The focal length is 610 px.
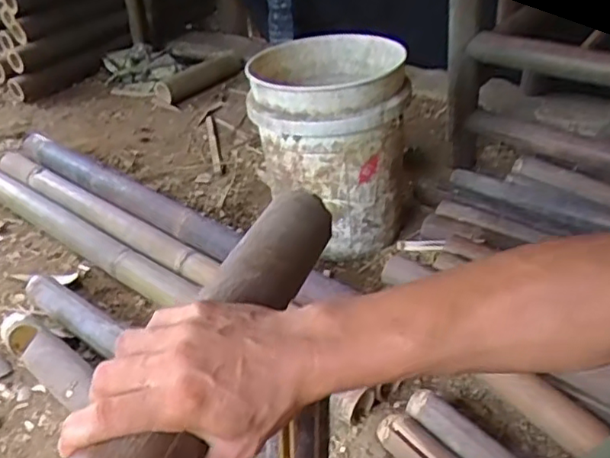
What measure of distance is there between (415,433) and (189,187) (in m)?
0.866

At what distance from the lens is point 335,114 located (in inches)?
39.74

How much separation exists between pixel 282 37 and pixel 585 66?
97.1 centimetres

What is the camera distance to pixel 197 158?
156.3 cm

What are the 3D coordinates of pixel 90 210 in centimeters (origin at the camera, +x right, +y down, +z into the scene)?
(-45.9, -4.0, 130.8)

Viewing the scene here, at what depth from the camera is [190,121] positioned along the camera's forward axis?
67.56 inches

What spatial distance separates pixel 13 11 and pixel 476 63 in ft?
4.347

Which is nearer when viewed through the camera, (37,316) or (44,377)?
(44,377)

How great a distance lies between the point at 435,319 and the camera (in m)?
0.339

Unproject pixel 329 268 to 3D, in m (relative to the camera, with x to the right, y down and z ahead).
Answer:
(0.049, 0.078, 1.214)

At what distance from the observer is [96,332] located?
1007 millimetres

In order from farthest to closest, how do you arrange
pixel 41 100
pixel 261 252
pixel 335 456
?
pixel 41 100, pixel 335 456, pixel 261 252

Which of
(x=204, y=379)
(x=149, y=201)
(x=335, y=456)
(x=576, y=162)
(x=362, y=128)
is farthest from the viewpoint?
(x=576, y=162)

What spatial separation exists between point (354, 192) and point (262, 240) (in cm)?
66.1

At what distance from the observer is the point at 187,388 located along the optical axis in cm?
33.0

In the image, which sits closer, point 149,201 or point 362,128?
point 362,128

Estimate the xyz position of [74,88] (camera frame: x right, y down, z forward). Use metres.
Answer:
(-0.726, -0.441, 1.926)

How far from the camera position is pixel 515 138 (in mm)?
1412

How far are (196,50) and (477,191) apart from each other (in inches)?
45.21

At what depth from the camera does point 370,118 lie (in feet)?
3.373

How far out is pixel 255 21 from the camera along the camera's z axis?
1.961 m

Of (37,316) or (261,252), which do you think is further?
(37,316)

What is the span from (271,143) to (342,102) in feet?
0.532
